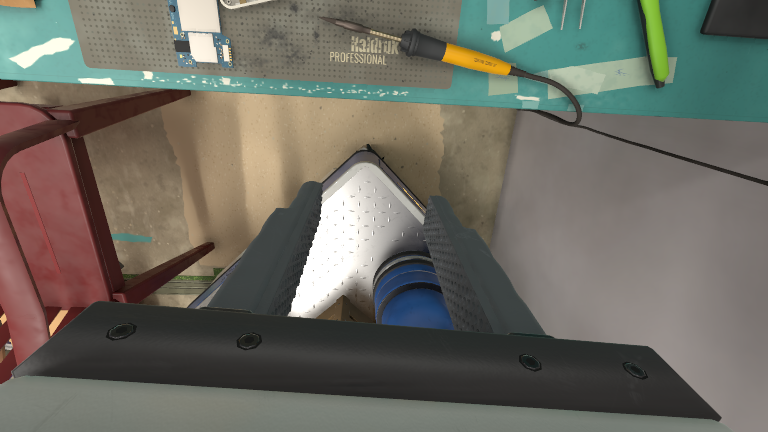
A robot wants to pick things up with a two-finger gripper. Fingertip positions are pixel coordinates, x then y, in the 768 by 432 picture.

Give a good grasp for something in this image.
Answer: [[458, 81], [475, 35]]

